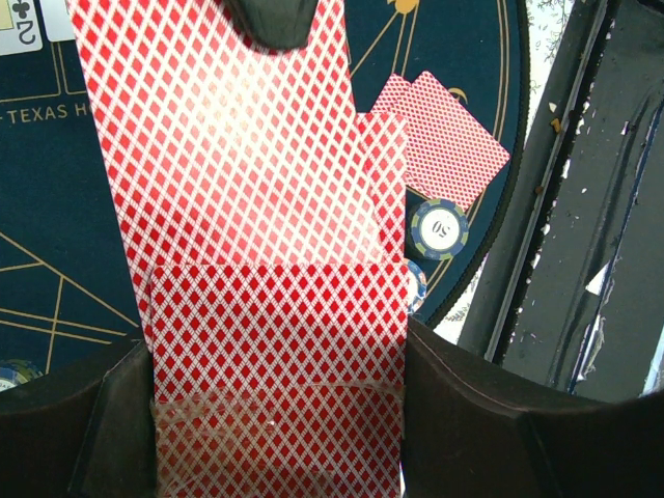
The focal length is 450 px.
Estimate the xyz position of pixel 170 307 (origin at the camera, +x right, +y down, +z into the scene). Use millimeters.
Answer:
(-37, 13, 100)

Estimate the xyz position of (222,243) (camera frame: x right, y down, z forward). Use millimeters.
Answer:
(-26, -1, 103)

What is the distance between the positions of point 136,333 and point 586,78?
38.2 centimetres

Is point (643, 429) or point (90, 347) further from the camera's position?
point (90, 347)

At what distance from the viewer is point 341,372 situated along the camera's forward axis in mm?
110

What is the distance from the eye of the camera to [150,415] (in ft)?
0.33

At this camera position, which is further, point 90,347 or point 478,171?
point 478,171

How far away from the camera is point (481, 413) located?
0.239 ft

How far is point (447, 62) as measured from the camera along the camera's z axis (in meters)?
0.32

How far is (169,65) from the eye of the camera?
9.4 centimetres

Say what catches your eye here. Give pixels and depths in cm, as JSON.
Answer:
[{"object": "round mat", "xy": [8, 176], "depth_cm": 25.5}, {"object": "red-backed cards", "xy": [267, 343], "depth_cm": 10.5}]

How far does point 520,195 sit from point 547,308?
0.286 ft

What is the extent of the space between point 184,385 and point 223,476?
25 millimetres

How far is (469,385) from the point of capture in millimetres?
83

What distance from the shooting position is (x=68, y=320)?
26.3 cm

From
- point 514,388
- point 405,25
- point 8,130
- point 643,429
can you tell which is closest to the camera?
point 643,429

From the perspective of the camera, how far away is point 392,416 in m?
0.12

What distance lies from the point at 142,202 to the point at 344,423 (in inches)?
2.85
